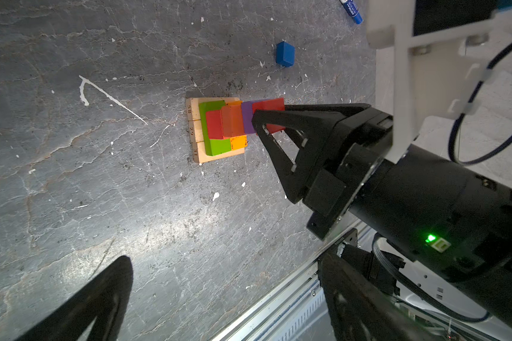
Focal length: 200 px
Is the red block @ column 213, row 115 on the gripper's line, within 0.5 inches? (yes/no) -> No.
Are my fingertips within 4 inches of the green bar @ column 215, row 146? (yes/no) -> No.
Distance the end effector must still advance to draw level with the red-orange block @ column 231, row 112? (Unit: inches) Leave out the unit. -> 5
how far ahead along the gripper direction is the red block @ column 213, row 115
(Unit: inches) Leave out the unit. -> 6
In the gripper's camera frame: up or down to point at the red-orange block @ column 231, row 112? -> up
